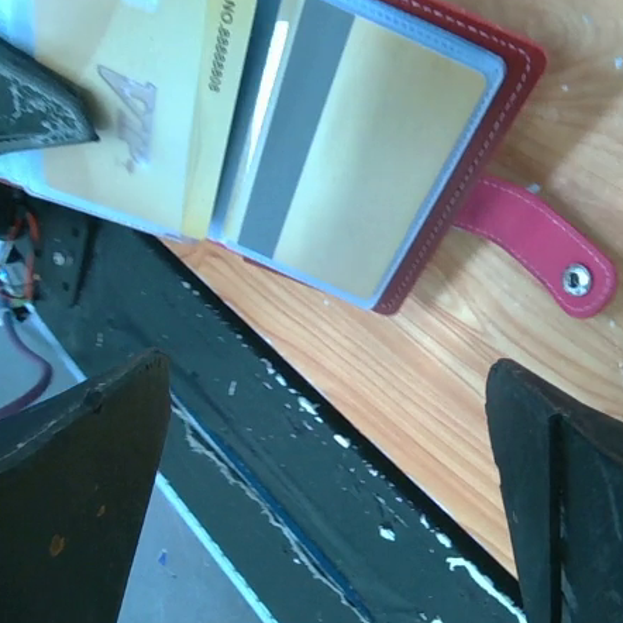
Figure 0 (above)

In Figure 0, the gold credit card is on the left.
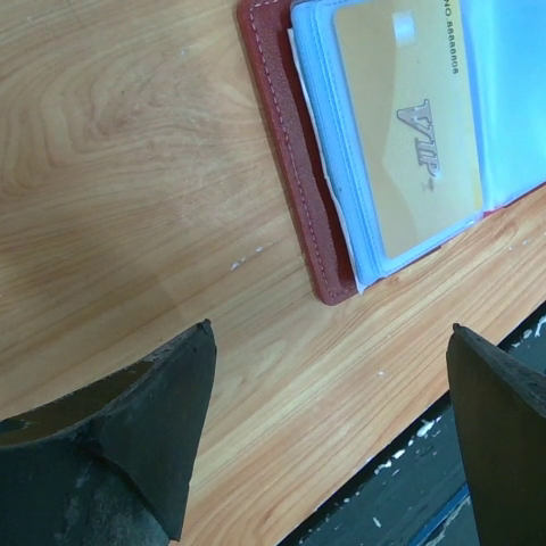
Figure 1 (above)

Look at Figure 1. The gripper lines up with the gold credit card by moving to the right.
